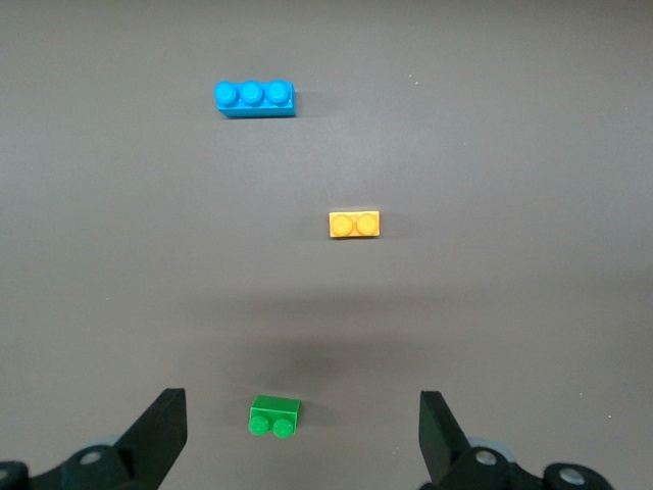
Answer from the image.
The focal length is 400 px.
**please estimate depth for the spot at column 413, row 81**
It's roughly 0.514 meters from the lens.

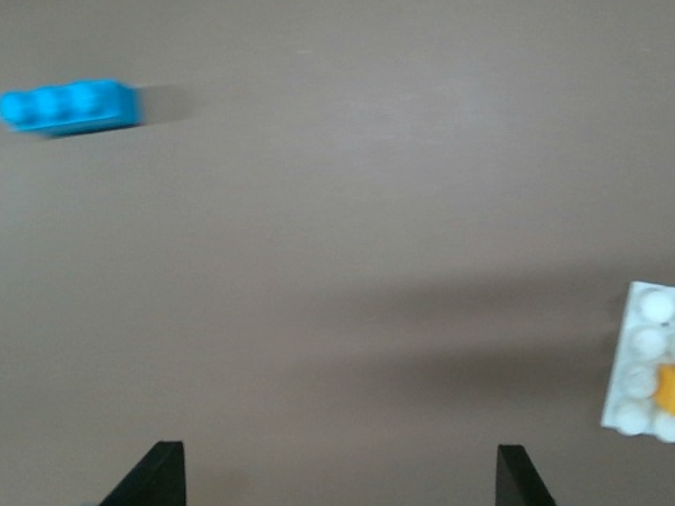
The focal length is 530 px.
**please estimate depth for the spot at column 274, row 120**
It's roughly 0.461 meters from the lens.

